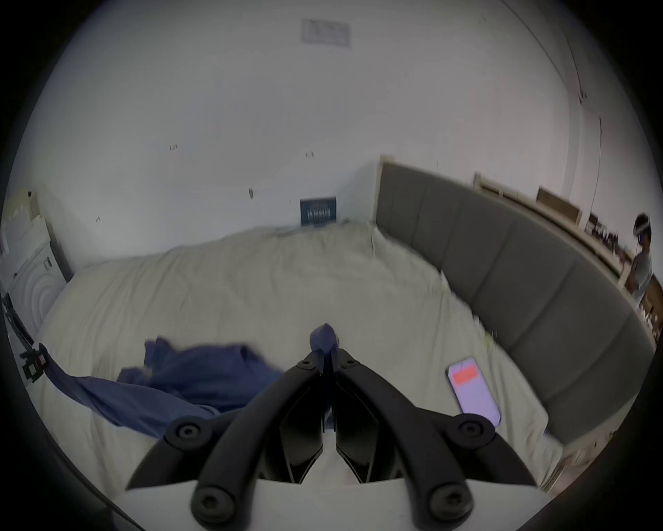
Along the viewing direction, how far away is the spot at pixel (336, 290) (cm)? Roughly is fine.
approximately 52 cm
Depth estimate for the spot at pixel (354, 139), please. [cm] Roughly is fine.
approximately 74 cm
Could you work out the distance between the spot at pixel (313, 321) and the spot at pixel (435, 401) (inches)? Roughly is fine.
approximately 12 in
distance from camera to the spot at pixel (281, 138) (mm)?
approximately 674 mm
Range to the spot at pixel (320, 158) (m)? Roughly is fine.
approximately 0.76 m
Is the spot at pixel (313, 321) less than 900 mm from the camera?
yes
